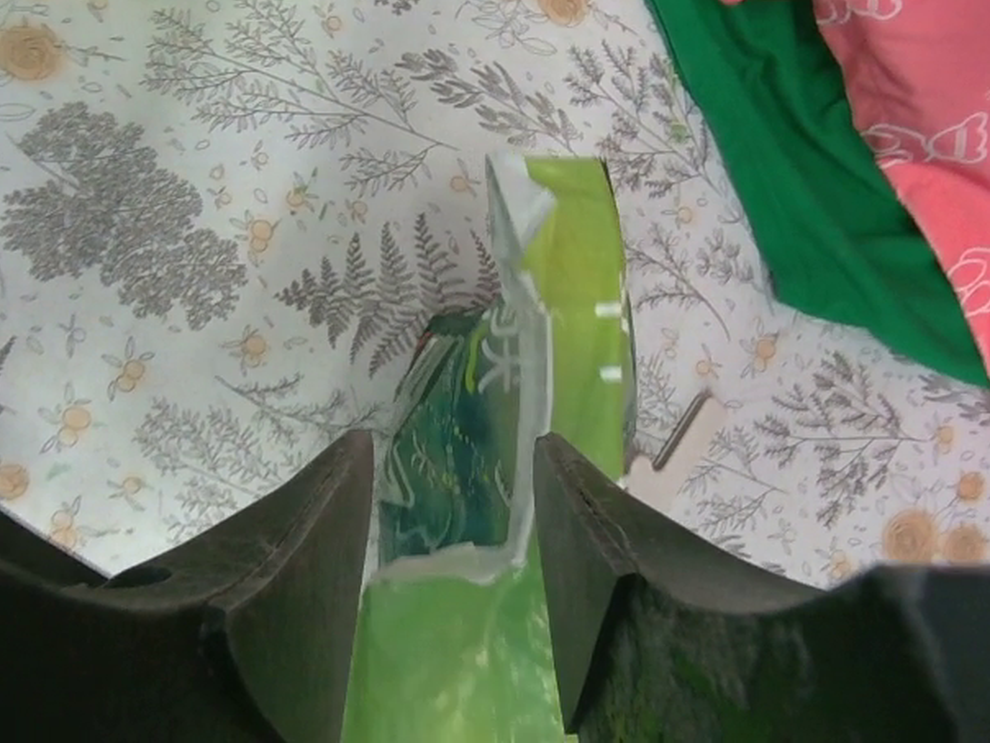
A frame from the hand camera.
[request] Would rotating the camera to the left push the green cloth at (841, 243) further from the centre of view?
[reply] yes
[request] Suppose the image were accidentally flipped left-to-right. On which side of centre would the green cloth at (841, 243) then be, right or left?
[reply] left
